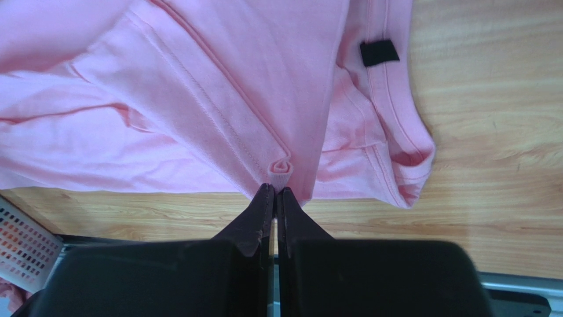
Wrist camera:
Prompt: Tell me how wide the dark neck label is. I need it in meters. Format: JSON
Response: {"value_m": 0.013}

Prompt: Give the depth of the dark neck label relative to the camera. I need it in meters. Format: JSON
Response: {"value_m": 0.162}

